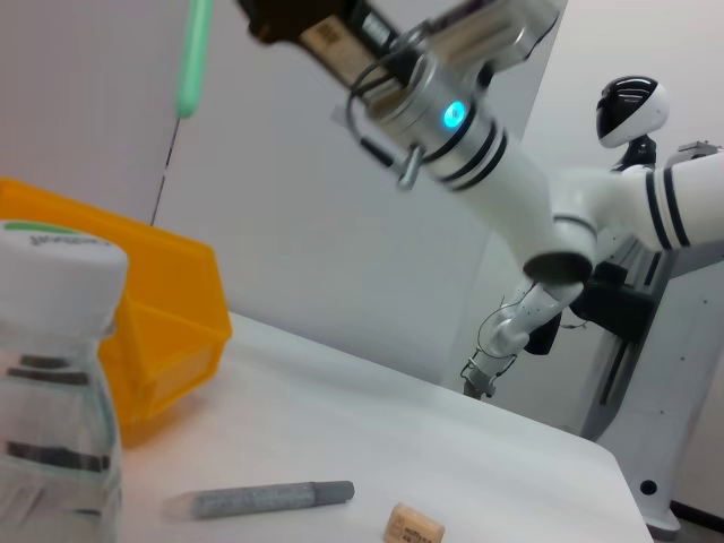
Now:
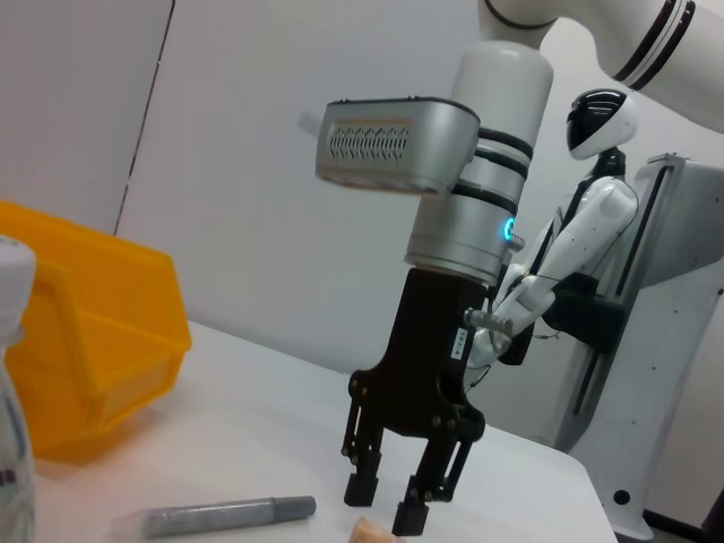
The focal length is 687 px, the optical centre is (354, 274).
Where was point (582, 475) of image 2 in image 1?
[610, 463]
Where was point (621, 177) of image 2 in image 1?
[651, 165]
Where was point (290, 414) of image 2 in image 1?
[324, 402]
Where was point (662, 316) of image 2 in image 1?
[692, 306]
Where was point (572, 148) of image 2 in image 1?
[602, 136]
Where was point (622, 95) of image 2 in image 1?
[653, 82]
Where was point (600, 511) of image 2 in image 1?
[630, 500]
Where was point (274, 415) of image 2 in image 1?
[309, 403]
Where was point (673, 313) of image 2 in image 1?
[703, 304]
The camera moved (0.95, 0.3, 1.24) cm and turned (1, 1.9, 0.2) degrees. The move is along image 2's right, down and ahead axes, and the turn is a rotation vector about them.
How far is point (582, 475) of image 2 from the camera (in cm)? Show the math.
Same point in image 1: (610, 463)
Lens distortion: small
With the camera's turn undone = (610, 463) rotated by (-1, -1.9, -0.2) degrees = (586, 473)
Disparity in x = 586 − 582 = 4 px, too small to triangulate
Depth by eye ≈ 69.7 cm
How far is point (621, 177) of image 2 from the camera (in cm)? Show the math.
Same point in image 1: (651, 165)
Lens distortion: small
With the camera's turn undone = (651, 165) rotated by (-1, -1.9, -0.2) degrees = (623, 178)
Disparity in x = 623 − 621 = 2 px, too small to triangulate
Depth by eye ≈ 188.9 cm
